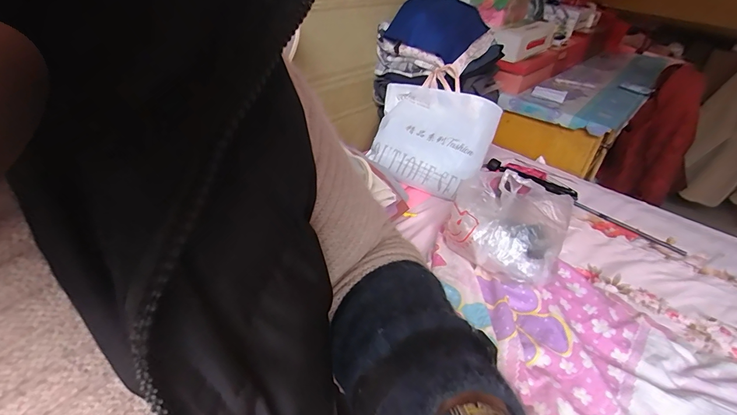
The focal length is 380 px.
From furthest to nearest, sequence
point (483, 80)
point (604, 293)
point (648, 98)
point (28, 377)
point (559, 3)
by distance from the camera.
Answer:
point (559, 3), point (648, 98), point (483, 80), point (604, 293), point (28, 377)

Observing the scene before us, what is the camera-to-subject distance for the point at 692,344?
713 mm

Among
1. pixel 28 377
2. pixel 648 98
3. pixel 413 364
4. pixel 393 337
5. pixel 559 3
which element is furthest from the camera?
pixel 559 3

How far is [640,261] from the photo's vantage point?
896 millimetres

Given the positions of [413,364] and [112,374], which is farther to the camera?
[413,364]

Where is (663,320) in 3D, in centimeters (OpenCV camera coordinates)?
(58.7, 22.5, 76.5)

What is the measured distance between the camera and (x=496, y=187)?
0.808m

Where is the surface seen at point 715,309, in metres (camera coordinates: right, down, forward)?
(0.711, 0.208, 0.787)

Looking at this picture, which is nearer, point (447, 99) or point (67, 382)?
point (67, 382)

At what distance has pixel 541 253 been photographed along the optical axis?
714 mm

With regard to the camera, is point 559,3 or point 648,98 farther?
point 559,3

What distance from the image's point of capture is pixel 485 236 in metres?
0.714

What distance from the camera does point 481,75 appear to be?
117.2 centimetres

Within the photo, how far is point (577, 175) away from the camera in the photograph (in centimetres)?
127.6

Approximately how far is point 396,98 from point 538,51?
0.734 m

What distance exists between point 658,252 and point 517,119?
2.022ft

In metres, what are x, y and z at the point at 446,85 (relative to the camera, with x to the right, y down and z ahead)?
(0.204, -0.319, 1.003)

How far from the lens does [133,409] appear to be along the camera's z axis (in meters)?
0.120

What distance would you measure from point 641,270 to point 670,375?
0.314m

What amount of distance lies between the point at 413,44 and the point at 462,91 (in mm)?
182

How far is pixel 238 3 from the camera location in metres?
0.118

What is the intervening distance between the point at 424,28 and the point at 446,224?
0.546 metres

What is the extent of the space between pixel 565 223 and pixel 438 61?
519mm
